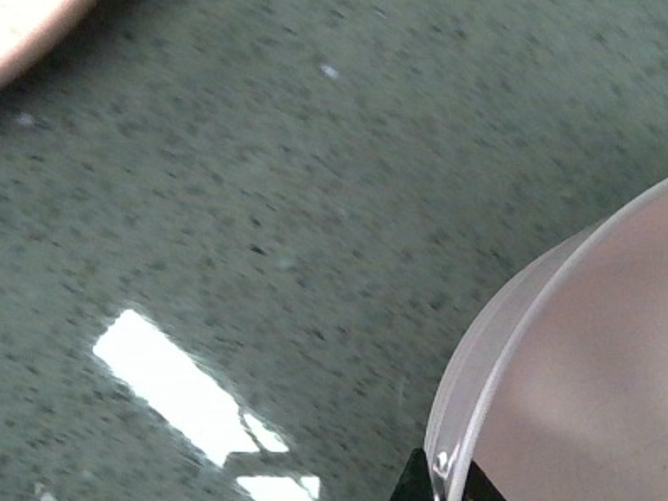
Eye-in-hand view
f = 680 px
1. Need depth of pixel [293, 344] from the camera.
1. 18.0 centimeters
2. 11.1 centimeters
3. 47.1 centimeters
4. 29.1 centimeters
1
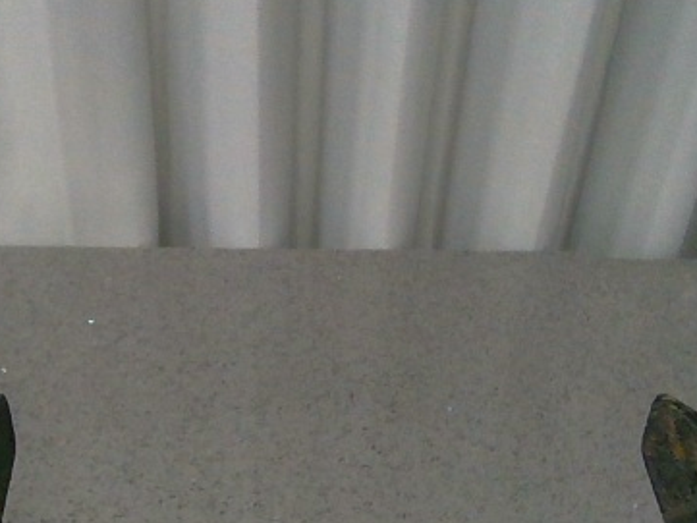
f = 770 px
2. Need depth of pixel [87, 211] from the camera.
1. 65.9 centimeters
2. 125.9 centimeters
1
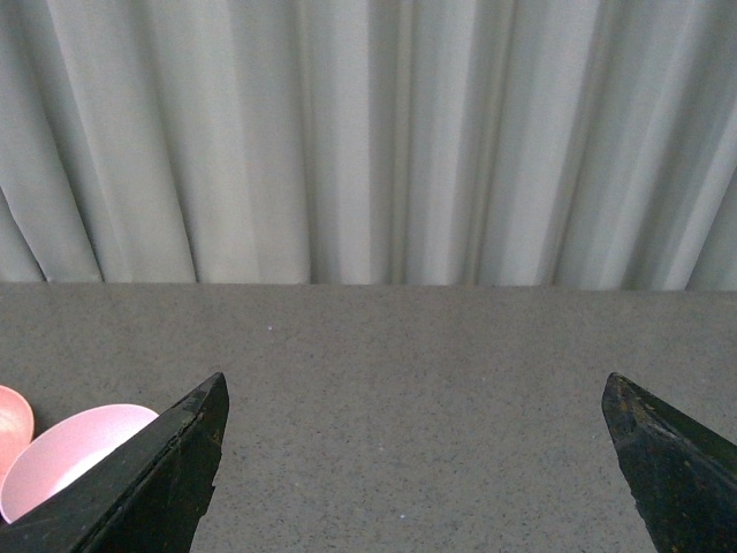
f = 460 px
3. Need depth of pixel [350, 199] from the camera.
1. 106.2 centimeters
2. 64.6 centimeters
2
